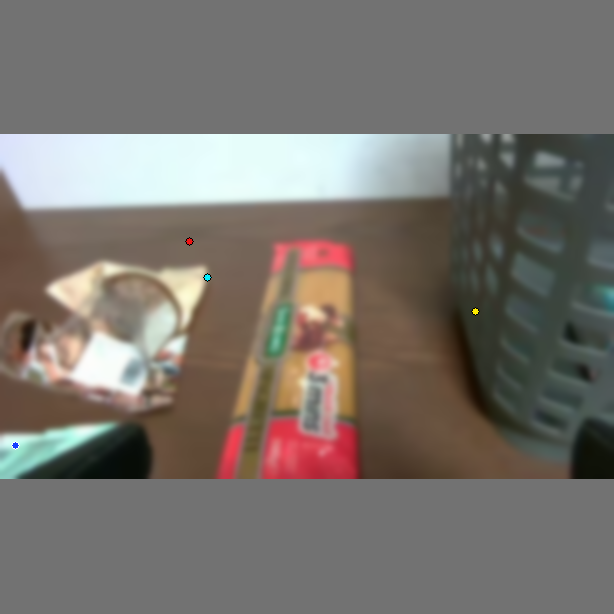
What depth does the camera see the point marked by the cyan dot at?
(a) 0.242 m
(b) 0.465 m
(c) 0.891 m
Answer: (b) 0.465 m
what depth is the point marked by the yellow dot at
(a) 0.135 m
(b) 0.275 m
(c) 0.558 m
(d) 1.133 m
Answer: (b) 0.275 m
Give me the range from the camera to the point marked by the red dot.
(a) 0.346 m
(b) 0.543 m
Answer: (b) 0.543 m
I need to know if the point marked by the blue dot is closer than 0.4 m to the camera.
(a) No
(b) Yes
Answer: (b) Yes
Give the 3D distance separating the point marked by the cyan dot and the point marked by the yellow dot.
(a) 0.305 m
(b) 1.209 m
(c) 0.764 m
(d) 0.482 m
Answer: (a) 0.305 m
